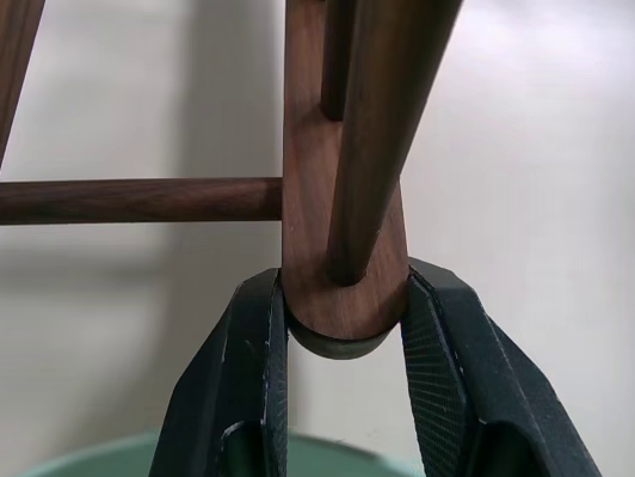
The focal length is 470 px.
Query: Estimate depth: the point at column 224, row 158.
Result: 0.144m.
Query: Can you measure the point at column 363, row 329 to the point at column 334, row 237?
Result: 0.018m.
Query: From where this photo was taken, how far away is the point at column 334, row 237?
Result: 0.077m.
Query: Compute the norm of the vector from the point at column 180, row 60 to the point at column 549, row 258.
Result: 0.135m.
Query: depth from camera for the point at column 180, row 60
Result: 0.160m.
